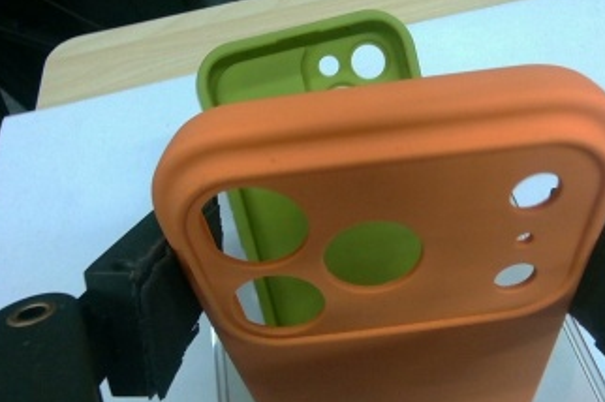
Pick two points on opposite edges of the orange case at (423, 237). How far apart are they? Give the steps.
True size: about 7.3 cm
Edges: (170, 239), (596, 236)
Apparent size = sqrt((596 - 170)^2 + (239 - 236)^2) = 426 px
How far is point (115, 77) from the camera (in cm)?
31.3
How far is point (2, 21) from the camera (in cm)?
95.0
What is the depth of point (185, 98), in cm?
26.6
